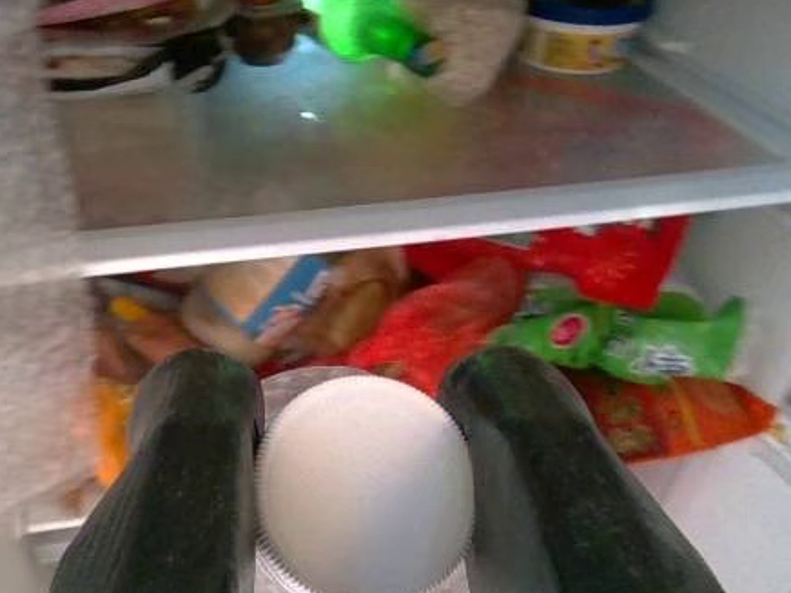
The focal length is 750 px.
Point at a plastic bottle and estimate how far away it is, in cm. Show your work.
Location: (363, 24)
Edges: (341, 57), (398, 0)
Span in the image = sqrt((398 - 341)**2 + (57 - 0)**2) = 81 px
Actual span ~ 6.4 cm
Depth = focal length * actual span / span in the image = 750 * 6.4 / 81 = 59.3 cm
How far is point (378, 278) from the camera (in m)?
0.54
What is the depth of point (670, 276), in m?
0.55
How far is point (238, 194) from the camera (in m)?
0.44
